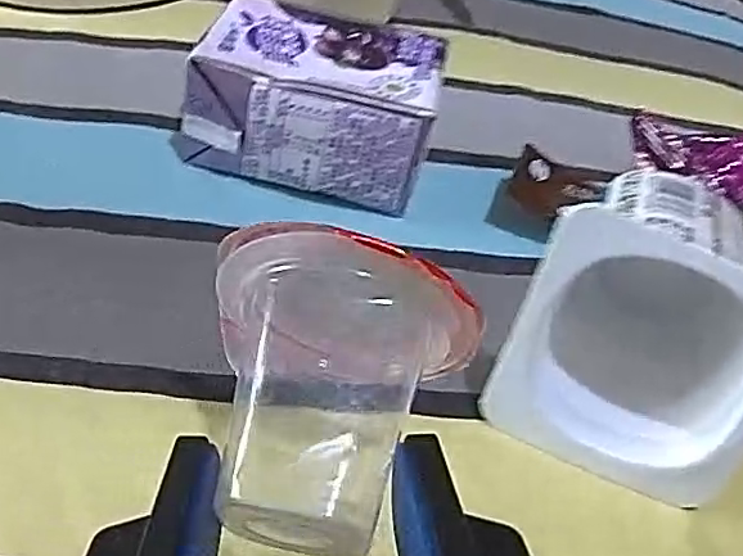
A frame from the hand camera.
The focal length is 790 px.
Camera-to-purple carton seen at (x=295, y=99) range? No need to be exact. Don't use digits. Two hundred fourteen millimetres
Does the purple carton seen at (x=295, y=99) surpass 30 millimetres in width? Yes
